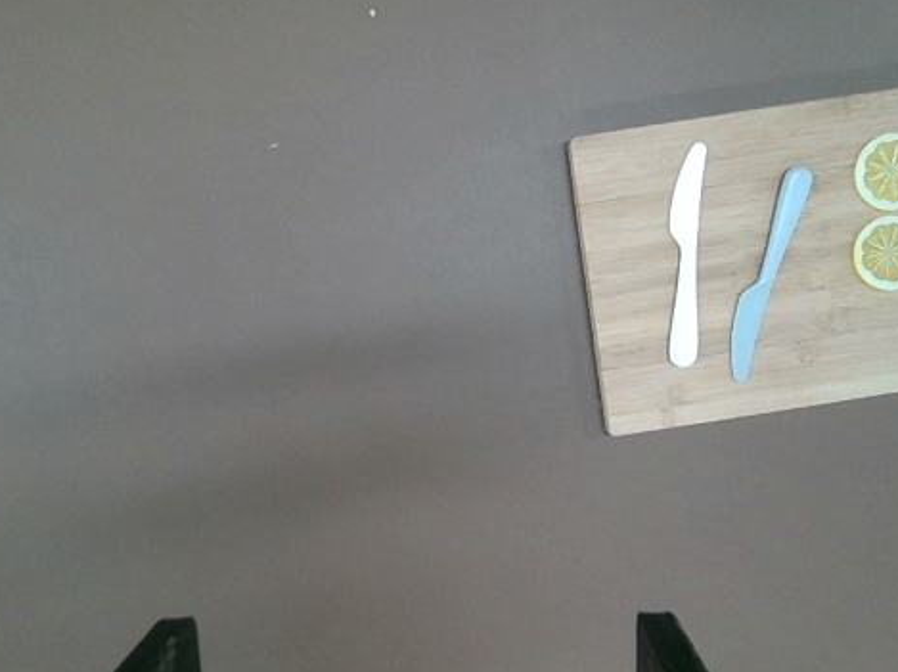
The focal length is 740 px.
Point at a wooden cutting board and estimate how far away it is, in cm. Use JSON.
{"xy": [839, 339], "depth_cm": 59.1}
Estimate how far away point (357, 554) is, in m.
0.619
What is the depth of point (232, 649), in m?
0.627
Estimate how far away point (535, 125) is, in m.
0.580
